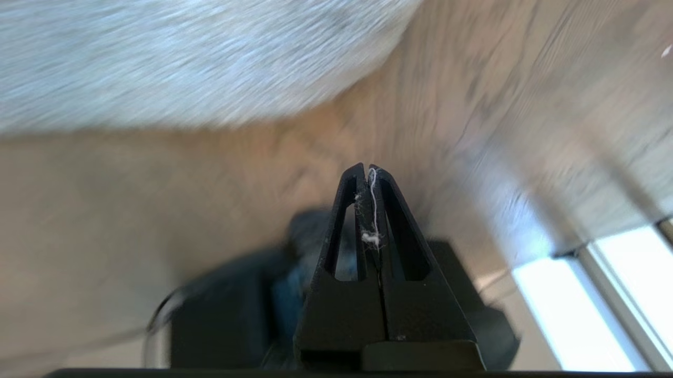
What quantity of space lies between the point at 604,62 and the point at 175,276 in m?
0.654

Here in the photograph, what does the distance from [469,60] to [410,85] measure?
0.062 metres

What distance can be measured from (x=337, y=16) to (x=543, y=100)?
1.094 ft

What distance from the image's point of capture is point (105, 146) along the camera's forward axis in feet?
0.936

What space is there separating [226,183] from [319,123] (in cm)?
12.6

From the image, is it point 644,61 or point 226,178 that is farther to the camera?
point 644,61

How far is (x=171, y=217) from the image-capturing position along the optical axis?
400 millimetres

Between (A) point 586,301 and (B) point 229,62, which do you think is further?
(A) point 586,301

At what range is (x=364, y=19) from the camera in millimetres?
241

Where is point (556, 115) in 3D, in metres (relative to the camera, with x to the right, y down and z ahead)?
(0.300, -0.111, 0.467)

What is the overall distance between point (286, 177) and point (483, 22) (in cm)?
25.2

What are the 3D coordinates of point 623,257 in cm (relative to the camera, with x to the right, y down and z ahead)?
(87.4, 18.8, 103.7)

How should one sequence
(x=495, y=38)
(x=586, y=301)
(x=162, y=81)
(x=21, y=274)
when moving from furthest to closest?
(x=586, y=301) > (x=21, y=274) > (x=495, y=38) > (x=162, y=81)

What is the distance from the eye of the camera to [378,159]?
0.433 m

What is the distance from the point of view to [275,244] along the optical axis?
1.808ft

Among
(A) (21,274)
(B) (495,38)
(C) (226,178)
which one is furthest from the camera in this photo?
(A) (21,274)

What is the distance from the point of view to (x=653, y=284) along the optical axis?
0.981 metres

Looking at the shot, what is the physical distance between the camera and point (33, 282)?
430 millimetres

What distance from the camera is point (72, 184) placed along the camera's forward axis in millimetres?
309

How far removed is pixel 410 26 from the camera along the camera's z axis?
0.279m

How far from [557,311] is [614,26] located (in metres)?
0.962

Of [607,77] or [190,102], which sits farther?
[607,77]

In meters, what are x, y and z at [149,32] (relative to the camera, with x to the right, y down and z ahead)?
(-0.112, -0.098, 0.204)
